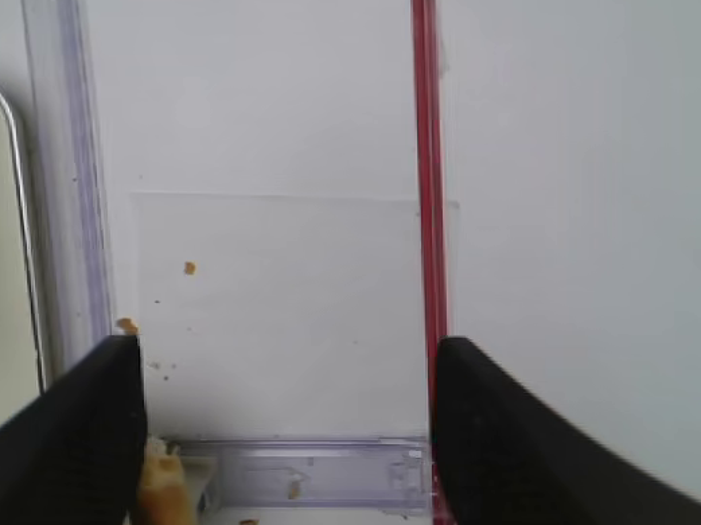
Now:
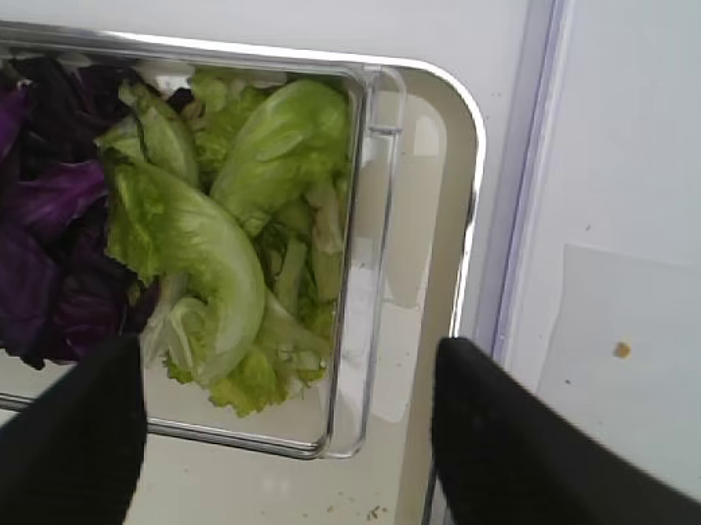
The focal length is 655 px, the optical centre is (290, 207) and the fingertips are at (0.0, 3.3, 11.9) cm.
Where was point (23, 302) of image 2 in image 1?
out of view
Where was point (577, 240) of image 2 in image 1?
[137, 188]
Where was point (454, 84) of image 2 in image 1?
out of view
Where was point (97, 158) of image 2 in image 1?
out of view
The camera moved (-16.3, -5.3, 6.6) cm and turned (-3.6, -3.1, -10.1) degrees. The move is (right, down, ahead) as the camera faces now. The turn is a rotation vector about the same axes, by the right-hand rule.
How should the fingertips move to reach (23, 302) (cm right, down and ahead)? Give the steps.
In image 1: out of view, so can't triangulate
Depth by eye ≈ 25.3 cm
Right of the camera = (x − centre x) × depth / focal length = (23 − 290) × 25.3 / 655 = -10.3 cm
Down from the camera = (y − centre y) × depth / focal length = (302 − 207) × 25.3 / 655 = 3.7 cm
Offset = (right, down, depth) − fingertips = (-10.3, 3.7, 25.3) − (0.0, 3.3, 11.9) = (-10.3, 0.4, 13.4) cm
Between the fingers? no
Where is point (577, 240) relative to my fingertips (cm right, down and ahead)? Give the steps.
In image 1: (137, 188)
Lens distortion: small
Without the rotation = (137, 188) rotated by (3.6, 3.1, 10.1) degrees = (182, 124)
Shift in x = 182 − 577 = -395 px
Pixels from centre = 182 − 290 = -108 px
Depth = (focal length × move right − pixels from centre × move ahead) / shift = (655 × (-16.3) − (-108) × 6.6) / (-395) = (-10676.5 − (-712.8)) / (-395) = -9963.7 / (-395) = 25.2 cm
Right of the camera = (x − centre x) × depth / focal length = (577 − 290) × 25.2 / 655 = 11.0 cm
Down from the camera = (y − centre y) × depth / focal length = (240 − 207) × 25.2 / 655 = 1.3 cm
Offset = (right, down, depth) − fingertips = (11.0, 1.3, 25.2) − (0.0, 3.3, 11.9) = (11.0, -2.0, 13.3) cm
Between the fingers? no
